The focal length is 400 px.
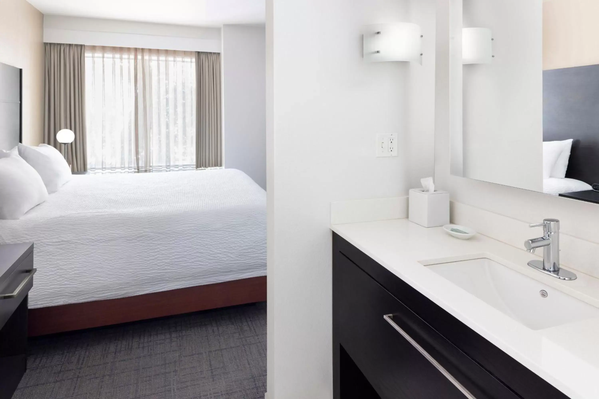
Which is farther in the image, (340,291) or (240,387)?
(240,387)

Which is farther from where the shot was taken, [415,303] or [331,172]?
[331,172]

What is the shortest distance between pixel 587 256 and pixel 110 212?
2455 millimetres

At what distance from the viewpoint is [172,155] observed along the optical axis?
5.73 meters

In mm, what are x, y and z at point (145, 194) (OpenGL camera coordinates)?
(-1155, 35, -3029)

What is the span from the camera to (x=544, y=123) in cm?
123

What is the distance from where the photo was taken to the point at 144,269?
245 cm

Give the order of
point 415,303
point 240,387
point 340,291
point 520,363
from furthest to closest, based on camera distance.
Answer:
point 240,387, point 340,291, point 415,303, point 520,363

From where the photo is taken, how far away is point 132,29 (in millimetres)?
5293

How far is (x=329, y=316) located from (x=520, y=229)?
2.73 feet

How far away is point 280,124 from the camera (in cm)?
159

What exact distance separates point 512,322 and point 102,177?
400 centimetres

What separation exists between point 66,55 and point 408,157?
16.6 feet

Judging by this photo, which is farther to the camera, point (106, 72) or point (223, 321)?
point (106, 72)

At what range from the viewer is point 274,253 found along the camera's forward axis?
1655mm

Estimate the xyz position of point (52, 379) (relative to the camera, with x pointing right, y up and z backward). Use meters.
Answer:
(-1.25, -0.91, -2.05)

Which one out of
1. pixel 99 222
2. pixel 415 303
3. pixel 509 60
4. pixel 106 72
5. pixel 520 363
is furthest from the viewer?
pixel 106 72

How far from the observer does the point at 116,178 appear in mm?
3875

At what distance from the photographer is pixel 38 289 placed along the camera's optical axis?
7.35 ft

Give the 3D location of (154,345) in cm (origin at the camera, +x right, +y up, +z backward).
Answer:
(-85, -86, -238)

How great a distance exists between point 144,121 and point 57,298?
374 cm

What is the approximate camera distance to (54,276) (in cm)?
228

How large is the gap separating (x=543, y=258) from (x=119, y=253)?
218 cm
